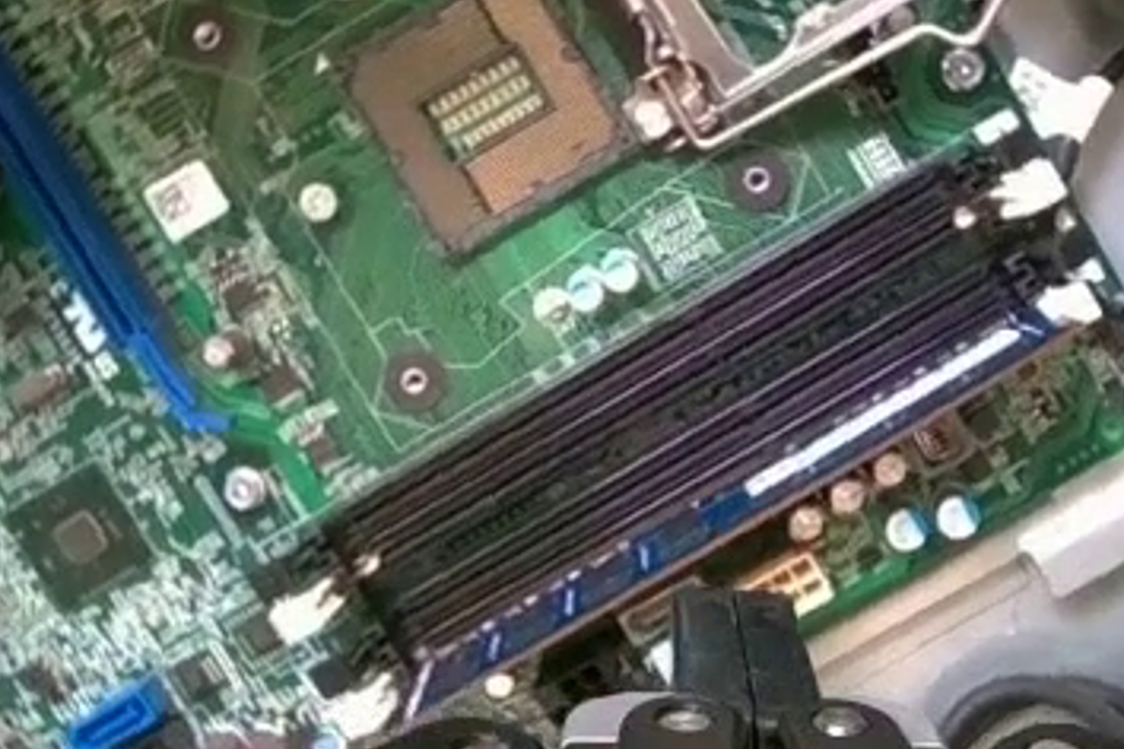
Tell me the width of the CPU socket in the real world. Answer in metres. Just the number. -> 0.040
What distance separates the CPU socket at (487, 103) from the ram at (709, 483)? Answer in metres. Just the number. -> 0.082
